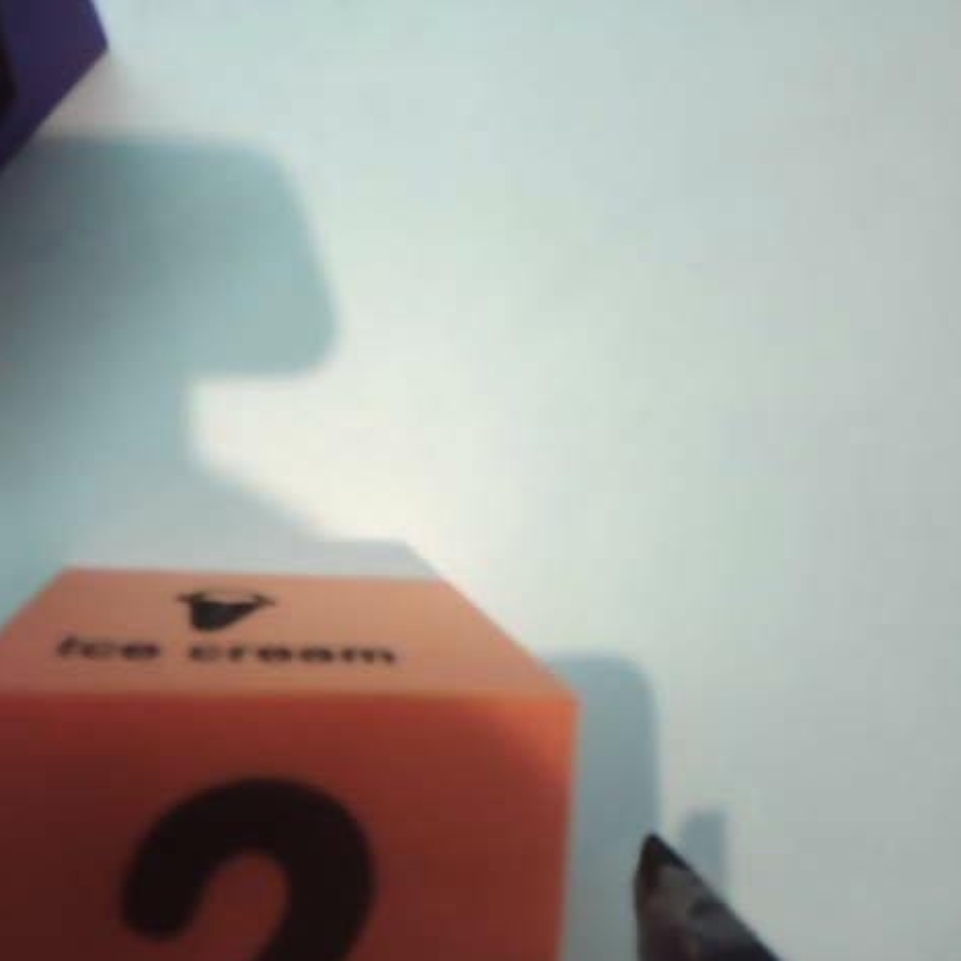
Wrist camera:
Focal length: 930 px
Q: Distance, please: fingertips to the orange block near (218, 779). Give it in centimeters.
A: 3
